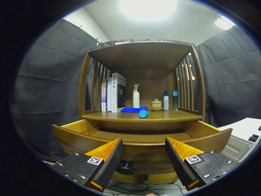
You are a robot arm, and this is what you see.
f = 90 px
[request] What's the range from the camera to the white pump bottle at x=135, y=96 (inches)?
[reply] 22
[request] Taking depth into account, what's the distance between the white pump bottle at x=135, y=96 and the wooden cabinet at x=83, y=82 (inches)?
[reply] 13
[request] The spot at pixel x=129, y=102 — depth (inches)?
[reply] 26
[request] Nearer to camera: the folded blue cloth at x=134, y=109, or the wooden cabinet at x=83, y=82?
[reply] wooden cabinet
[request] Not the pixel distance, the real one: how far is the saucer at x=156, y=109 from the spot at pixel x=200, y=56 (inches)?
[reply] 59
